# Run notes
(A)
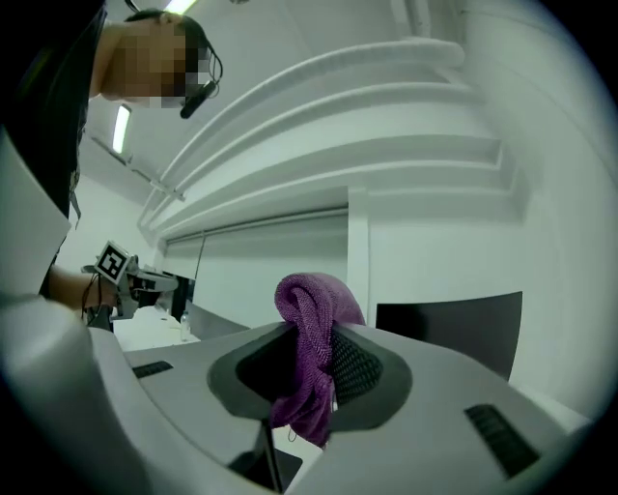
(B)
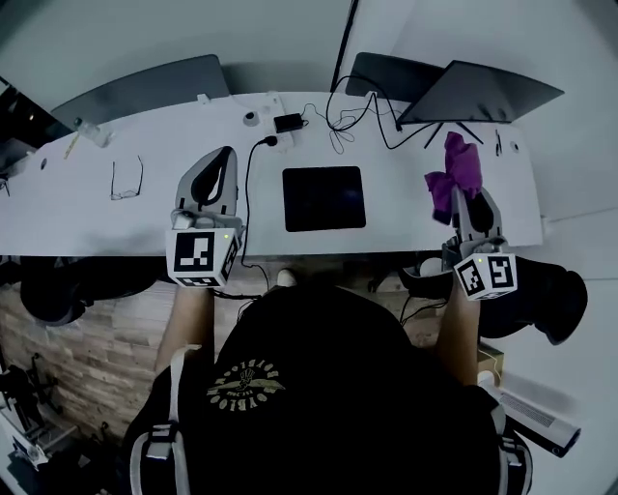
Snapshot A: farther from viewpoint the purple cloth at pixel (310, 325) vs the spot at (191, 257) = the spot at (191, 257)
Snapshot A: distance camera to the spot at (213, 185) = 1189 millimeters
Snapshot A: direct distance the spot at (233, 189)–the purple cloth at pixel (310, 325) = 1370 millimeters
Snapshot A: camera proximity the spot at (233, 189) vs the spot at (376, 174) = the spot at (376, 174)
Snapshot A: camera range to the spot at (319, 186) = 813 millimeters
